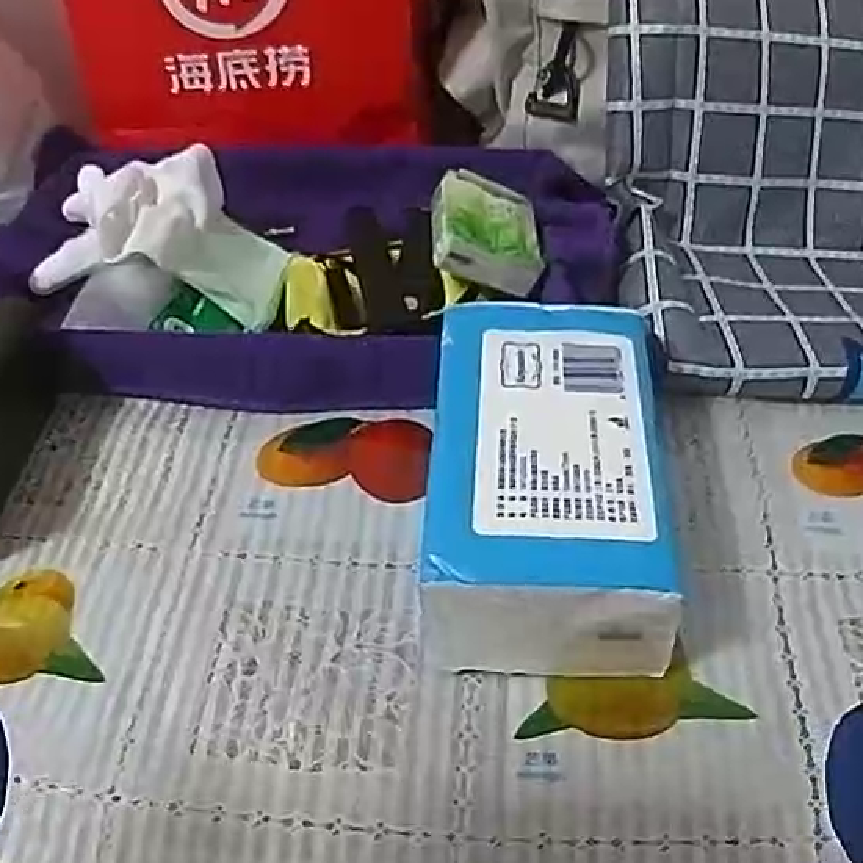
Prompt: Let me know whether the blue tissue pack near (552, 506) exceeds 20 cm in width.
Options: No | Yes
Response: No

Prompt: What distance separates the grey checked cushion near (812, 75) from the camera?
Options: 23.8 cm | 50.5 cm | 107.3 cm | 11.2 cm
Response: 50.5 cm

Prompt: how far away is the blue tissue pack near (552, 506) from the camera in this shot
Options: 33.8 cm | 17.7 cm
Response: 33.8 cm

